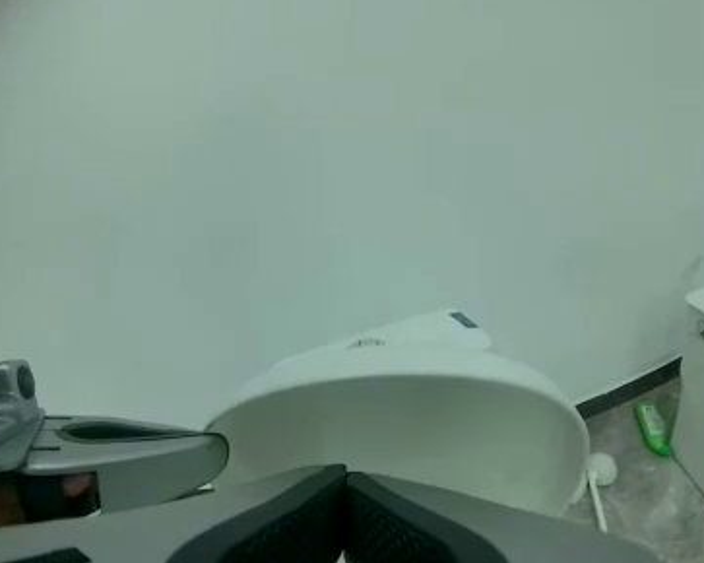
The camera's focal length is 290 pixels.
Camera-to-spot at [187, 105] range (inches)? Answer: 24.1
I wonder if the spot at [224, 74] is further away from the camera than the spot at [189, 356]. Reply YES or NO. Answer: NO.
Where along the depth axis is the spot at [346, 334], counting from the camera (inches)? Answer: 29.0
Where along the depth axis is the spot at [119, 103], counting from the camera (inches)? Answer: 23.7
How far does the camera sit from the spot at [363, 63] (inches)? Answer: 23.5
